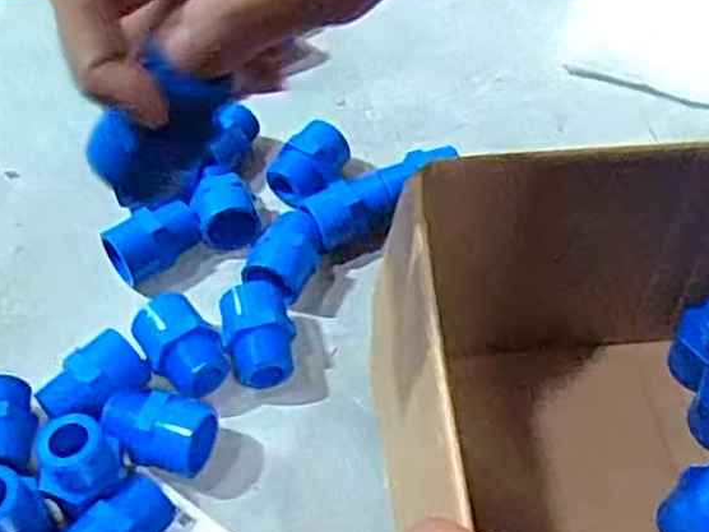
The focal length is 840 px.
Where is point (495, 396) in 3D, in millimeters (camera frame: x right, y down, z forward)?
(66, 61, 394)

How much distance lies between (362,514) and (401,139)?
0.787 ft

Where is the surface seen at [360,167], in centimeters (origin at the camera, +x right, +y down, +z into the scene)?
(0.3, -5.8, 49.9)

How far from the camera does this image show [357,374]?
0.406m

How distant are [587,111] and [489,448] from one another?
0.809ft

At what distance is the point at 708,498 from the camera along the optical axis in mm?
322

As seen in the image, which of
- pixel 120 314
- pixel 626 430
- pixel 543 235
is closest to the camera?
pixel 543 235

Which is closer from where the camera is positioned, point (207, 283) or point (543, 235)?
point (543, 235)

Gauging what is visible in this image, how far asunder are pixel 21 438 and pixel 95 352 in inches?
1.82

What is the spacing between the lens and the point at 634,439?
0.384 metres

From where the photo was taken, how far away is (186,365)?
38.6 centimetres

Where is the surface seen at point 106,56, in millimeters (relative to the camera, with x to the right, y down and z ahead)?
(-64, -54, 219)

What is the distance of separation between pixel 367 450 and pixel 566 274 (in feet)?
0.389

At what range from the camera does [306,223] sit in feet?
1.415

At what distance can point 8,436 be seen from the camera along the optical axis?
1.202ft

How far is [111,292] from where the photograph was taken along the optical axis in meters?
0.441

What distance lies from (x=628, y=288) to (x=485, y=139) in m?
0.170

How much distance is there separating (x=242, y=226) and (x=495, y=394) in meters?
0.159

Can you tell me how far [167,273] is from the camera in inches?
17.66

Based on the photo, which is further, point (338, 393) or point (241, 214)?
point (241, 214)

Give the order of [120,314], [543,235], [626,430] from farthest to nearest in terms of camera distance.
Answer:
[120,314], [626,430], [543,235]

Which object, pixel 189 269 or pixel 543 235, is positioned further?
pixel 189 269

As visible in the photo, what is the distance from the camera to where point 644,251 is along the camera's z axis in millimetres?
362
